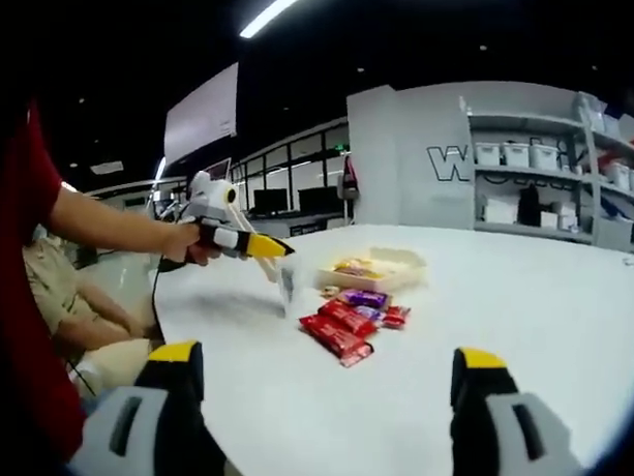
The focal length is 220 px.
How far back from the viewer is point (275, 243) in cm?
26.5

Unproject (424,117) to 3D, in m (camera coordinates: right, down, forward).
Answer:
(1.345, -1.563, 2.214)

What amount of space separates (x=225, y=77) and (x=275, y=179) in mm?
4105

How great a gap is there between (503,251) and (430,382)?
607mm

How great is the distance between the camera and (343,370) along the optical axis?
0.17 meters

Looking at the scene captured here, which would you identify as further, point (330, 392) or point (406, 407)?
point (330, 392)

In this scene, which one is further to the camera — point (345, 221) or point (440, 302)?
point (345, 221)

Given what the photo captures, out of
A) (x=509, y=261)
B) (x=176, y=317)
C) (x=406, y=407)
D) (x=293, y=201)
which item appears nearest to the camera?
(x=406, y=407)

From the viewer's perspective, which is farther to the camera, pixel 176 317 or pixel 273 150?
pixel 273 150

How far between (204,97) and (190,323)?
3.019 ft

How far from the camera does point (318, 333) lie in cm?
21.7

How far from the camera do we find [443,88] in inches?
77.12

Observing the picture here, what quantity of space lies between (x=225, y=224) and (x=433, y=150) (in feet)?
8.92

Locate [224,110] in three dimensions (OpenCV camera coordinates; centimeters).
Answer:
(-35.5, -49.3, 67.4)

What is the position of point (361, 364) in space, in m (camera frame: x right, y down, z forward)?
(0.041, 0.117, 0.174)

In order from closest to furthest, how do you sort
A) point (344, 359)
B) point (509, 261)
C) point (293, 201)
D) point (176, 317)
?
1. point (344, 359)
2. point (176, 317)
3. point (509, 261)
4. point (293, 201)

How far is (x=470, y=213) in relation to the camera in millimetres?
2121

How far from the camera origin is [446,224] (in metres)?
2.32

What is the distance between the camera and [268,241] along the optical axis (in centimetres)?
26.5

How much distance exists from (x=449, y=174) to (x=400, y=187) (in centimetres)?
66.6

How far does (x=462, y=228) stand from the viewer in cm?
220.0

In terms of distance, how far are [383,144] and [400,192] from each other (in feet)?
2.22

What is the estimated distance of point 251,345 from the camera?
214 mm
